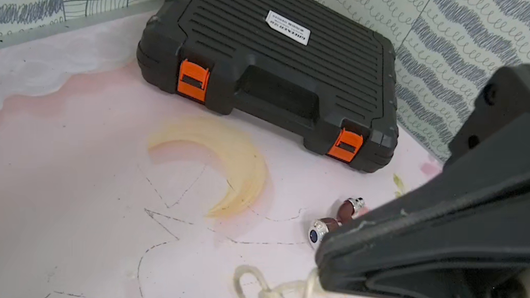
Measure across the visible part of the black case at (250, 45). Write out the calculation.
Real size ≈ 35.4 cm
Edge pixels: (161, 8), (396, 105)
Size in pixels = √((396 - 161)² + (105 - 8)²) = 254 px
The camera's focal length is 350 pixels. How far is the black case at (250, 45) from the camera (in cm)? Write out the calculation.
Distance = focal length · real size / size in pixels = 350 · 35.4 / 254 = 48.8 cm
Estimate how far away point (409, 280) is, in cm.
11.9
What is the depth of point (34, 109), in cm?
40.3
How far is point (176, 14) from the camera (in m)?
0.458
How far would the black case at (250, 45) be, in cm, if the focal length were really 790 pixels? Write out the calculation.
Distance = focal length · real size / size in pixels = 790 · 35.4 / 254 = 110.1 cm
